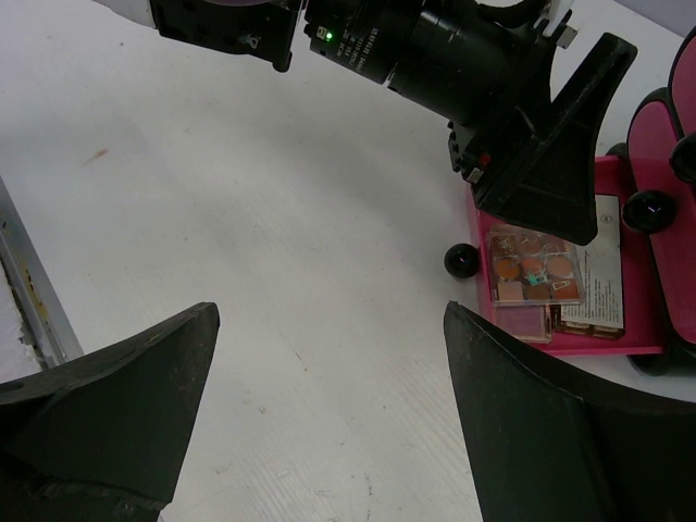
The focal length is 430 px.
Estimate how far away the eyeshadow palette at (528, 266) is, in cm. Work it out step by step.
Physical size ≈ 6.8 cm
Opposite edges: (490, 268), (576, 264)
Size in pixels = √((576 - 490)² + (268 - 264)²) = 86 px
Depth = focal length × physical size / size in pixels = 430 × 6.8 / 86 = 34.0 cm
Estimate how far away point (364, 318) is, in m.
0.373
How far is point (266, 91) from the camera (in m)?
0.500
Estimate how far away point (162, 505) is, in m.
0.108
